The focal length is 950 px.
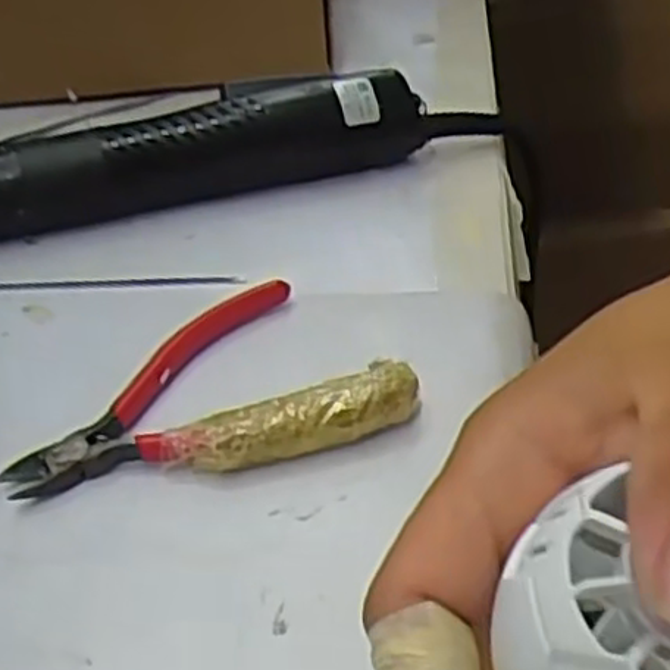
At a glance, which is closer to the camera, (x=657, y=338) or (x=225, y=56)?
(x=657, y=338)

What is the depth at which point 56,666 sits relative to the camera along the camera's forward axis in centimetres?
23.4

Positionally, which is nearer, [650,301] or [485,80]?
[650,301]

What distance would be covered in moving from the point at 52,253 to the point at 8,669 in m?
0.202

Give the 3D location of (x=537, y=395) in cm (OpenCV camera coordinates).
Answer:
(3.8, 1.2, 17.7)

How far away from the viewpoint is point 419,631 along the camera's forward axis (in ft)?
0.547

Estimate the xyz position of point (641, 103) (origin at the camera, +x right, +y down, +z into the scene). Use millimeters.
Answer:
(415, -308, 1302)

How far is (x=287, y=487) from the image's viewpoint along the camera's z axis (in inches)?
10.98

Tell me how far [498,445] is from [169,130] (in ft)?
0.877

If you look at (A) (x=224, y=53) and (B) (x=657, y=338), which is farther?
(A) (x=224, y=53)

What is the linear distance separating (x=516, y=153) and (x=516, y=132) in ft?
0.133

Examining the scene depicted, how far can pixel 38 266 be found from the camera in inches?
15.35

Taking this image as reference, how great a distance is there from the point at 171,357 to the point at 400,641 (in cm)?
17.7

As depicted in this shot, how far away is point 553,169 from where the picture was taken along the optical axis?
133.6 cm

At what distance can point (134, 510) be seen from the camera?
277mm

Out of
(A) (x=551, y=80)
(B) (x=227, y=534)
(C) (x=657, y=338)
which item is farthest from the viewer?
(A) (x=551, y=80)

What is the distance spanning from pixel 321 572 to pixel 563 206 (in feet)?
4.007

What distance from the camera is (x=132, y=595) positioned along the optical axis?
0.252 meters

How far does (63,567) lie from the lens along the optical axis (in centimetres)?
26.2

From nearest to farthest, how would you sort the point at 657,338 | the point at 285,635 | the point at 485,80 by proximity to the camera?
the point at 657,338 → the point at 285,635 → the point at 485,80

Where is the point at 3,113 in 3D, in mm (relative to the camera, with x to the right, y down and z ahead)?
(-165, -108, 517)

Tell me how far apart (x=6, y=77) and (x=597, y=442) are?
0.432 m

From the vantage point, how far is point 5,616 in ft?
0.819
